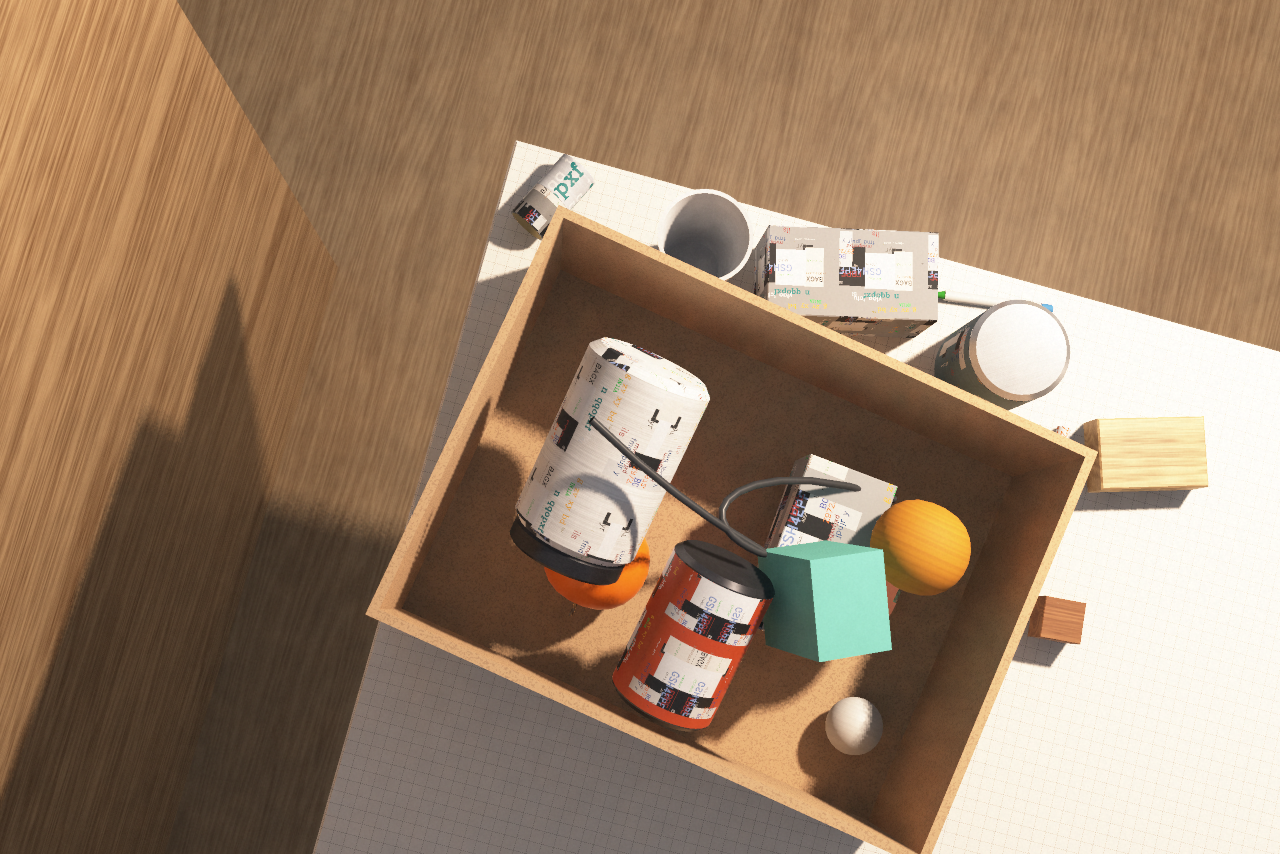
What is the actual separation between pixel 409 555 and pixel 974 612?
0.416 metres

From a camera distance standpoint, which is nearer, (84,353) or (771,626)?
(771,626)

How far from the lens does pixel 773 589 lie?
3.470ft

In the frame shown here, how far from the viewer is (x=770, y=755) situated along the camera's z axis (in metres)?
1.200

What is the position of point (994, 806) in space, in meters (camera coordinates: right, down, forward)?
(0.270, 0.289, 1.210)

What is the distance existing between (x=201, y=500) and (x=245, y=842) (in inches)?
21.75

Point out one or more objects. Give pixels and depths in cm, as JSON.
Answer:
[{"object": "ball", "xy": [854, 726], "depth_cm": 116.5}, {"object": "cup", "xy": [707, 232], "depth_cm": 121.1}]

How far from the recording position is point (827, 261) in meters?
1.170

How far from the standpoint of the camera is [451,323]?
2.080 meters

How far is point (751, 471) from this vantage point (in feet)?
4.014

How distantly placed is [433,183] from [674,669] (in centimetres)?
120.1

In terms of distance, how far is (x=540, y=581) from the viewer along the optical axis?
3.951ft

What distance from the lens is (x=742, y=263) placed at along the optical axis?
1.129m

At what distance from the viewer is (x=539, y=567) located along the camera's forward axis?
47.45 inches

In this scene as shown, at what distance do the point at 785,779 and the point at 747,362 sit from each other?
31.9 cm

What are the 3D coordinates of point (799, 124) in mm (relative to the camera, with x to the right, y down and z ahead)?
(215, -408, 2139)

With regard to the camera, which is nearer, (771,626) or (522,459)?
(771,626)

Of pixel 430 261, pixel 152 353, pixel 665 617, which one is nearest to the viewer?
pixel 665 617
